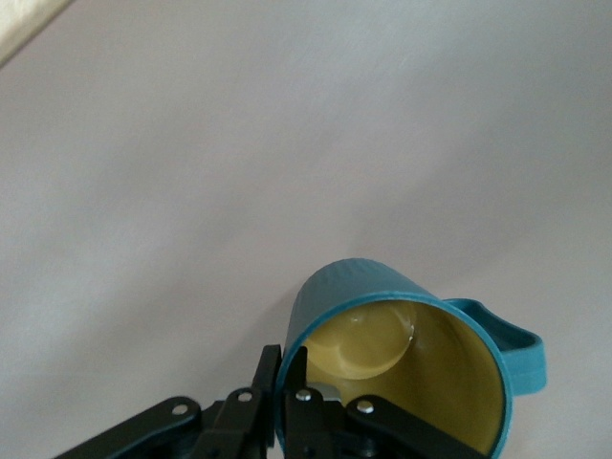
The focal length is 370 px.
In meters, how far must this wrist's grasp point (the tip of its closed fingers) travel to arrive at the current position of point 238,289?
0.149

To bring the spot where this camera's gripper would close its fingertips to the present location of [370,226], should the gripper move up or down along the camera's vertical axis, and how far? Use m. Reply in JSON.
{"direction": "up", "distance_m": 0.064}

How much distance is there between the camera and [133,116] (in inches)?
11.04

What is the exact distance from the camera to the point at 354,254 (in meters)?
0.306

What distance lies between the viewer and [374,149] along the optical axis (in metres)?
0.293

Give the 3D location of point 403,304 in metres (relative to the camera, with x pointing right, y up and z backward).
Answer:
(0.053, -0.041, -0.208)

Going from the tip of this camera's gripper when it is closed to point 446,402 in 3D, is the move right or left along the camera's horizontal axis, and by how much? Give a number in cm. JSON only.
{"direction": "right", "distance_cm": 7.2}

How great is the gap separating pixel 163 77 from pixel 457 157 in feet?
0.779

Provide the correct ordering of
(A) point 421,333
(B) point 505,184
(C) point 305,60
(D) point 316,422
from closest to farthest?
(D) point 316,422
(A) point 421,333
(C) point 305,60
(B) point 505,184

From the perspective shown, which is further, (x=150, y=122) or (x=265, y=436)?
(x=150, y=122)

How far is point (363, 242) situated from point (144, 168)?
0.183m

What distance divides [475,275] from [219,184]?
226 millimetres

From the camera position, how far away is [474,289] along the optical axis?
0.316 metres

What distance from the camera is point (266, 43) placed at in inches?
10.92

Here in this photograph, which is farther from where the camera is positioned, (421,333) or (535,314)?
(535,314)

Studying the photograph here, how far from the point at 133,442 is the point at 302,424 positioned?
0.145 ft

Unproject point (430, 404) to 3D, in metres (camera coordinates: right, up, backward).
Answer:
(0.057, -0.080, -0.170)

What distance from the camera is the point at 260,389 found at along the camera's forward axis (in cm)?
12.3

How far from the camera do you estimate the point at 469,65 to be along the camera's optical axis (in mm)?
286

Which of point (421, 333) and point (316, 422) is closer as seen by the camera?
point (316, 422)

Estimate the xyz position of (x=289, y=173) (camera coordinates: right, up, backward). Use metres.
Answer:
(-0.015, 0.045, -0.294)

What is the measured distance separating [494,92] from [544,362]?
0.215m

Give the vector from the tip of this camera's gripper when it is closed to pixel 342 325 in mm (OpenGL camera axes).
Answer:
(30, 7, -44)

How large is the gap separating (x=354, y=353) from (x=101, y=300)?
0.713 ft

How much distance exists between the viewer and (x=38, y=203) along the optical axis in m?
0.287

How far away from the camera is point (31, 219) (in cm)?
28.9

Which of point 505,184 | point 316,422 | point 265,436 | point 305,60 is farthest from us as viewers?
point 505,184
